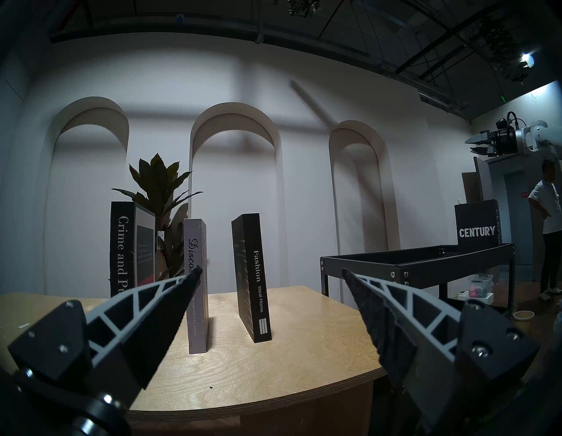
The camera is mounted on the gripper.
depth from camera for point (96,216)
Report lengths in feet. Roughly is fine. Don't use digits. Five feet.
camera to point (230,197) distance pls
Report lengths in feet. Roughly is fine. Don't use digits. Six feet.
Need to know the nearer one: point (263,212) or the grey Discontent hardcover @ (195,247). The grey Discontent hardcover @ (195,247).
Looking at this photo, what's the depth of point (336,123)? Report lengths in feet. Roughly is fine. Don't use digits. Seven feet.
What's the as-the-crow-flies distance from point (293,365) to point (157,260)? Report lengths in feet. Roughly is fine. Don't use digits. Five feet.
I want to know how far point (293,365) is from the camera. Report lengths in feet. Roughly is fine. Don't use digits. One foot.
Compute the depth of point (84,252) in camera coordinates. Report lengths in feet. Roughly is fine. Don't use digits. Five feet.
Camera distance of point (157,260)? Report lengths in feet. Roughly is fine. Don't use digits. Five feet.
